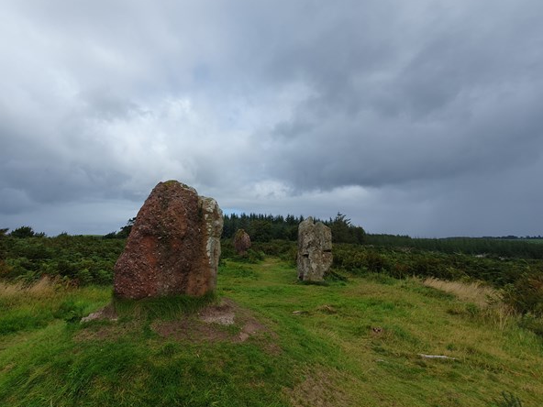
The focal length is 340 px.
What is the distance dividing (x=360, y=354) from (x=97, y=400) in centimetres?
583

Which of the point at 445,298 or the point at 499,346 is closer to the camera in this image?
the point at 499,346

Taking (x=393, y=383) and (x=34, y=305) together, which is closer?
(x=393, y=383)

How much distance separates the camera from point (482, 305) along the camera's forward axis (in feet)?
46.1

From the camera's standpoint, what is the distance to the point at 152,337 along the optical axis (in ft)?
20.0

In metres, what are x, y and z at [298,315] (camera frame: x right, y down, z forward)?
(0.78, 3.57, 11.29)

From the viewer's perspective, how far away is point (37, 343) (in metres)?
6.59

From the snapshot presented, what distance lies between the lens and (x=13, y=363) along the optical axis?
5.93 m

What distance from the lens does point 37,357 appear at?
5.68 metres

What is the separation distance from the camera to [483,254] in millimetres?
59686

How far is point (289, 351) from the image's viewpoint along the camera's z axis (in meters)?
6.79

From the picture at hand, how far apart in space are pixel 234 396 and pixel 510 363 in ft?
23.7

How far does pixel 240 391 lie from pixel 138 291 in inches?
122

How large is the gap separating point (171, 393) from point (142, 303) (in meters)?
2.46

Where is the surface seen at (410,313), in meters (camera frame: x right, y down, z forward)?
(4.61, 3.70, 12.46)

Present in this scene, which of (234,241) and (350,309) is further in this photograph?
(234,241)

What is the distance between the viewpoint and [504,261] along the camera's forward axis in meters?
35.6

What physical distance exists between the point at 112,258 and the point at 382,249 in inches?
1094

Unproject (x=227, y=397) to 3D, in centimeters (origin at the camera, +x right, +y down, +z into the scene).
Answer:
(-66, 278, 504)

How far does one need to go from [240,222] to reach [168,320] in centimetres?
6688

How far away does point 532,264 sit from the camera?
32.1m

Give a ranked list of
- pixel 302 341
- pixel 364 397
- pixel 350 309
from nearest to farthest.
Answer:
pixel 364 397
pixel 302 341
pixel 350 309

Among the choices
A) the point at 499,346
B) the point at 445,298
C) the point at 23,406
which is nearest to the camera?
the point at 23,406
